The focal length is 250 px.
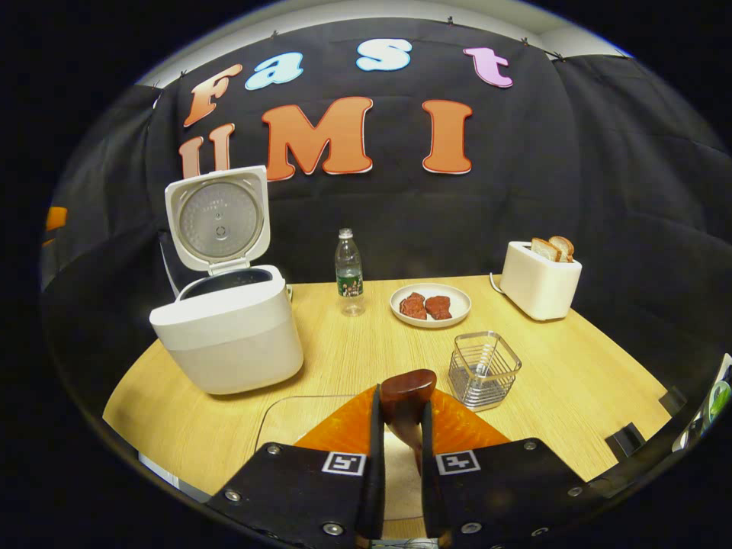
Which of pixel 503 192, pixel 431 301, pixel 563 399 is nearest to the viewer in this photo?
pixel 563 399

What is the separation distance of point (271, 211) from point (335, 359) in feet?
1.876

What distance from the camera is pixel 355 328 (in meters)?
0.522

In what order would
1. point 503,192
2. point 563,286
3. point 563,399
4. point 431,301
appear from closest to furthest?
point 563,399 < point 563,286 < point 431,301 < point 503,192

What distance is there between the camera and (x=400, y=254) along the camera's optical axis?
0.785 m

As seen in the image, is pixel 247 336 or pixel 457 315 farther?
pixel 457 315

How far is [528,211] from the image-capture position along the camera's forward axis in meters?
0.692

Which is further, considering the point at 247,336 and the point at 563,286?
the point at 563,286

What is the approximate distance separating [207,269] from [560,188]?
3.779ft

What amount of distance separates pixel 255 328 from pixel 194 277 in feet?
2.148

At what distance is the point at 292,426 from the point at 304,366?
14.9 cm

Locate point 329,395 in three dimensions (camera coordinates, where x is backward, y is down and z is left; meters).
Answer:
(-0.332, 0.208, 0.062)

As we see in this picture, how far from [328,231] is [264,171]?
1.137 ft

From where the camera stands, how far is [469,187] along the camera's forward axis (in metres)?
0.683

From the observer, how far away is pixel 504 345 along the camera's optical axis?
28.0 cm

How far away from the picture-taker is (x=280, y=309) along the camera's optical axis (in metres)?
0.332

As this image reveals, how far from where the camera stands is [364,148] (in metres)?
0.648

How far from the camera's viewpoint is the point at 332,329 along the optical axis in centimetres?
52.2

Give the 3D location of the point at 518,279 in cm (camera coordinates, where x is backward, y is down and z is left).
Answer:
(-51.0, 1.2, -36.7)

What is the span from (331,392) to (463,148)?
804mm

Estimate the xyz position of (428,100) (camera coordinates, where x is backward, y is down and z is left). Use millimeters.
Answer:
(-566, -626, -171)

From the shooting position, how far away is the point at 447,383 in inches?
13.12

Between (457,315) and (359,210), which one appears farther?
(359,210)
